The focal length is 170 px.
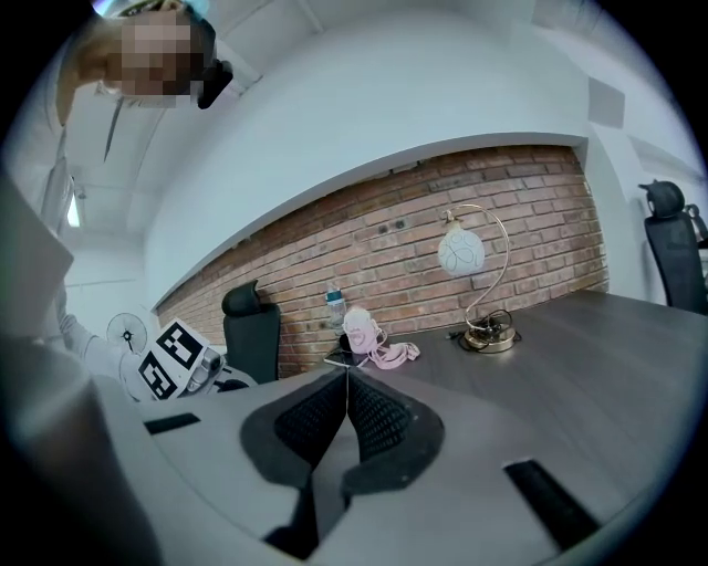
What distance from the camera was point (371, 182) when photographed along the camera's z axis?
652 mm

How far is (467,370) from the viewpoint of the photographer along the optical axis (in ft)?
1.041

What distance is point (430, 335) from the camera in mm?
577

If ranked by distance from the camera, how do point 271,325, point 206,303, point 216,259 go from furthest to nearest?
point 206,303
point 216,259
point 271,325

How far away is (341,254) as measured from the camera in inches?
28.72

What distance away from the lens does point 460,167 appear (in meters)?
0.523

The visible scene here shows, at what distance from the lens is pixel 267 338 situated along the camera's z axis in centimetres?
73.5

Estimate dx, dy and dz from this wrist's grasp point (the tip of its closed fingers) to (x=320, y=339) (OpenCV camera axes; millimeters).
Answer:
(-147, 216, 696)

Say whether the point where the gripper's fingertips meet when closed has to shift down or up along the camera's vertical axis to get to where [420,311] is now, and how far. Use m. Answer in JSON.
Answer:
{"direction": "down", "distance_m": 0.048}

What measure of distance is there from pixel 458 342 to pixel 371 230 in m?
0.529

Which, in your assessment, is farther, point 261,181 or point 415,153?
point 261,181

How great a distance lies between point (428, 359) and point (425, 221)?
500 mm

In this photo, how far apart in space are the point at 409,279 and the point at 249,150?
1098mm

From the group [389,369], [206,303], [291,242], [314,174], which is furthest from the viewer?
[206,303]

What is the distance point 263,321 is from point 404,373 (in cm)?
67.9

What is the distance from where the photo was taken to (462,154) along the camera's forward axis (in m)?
0.509

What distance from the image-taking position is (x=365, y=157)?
20.32 inches

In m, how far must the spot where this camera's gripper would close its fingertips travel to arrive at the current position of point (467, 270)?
0.433

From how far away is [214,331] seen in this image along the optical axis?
1.169 m

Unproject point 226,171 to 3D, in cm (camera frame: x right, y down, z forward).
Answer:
(-78.6, -72.1, 78.1)

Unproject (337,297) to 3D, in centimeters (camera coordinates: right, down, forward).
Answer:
(-5.4, 4.9, 67.6)

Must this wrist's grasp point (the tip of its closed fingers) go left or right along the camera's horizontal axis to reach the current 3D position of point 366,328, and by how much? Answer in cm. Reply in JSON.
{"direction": "right", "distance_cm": 5.9}

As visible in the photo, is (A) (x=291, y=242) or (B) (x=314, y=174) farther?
(A) (x=291, y=242)

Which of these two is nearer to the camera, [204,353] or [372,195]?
[204,353]

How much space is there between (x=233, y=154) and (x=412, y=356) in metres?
1.408

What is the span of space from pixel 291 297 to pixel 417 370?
0.680m

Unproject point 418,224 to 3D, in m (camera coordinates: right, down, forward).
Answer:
(0.267, -0.242, 0.611)
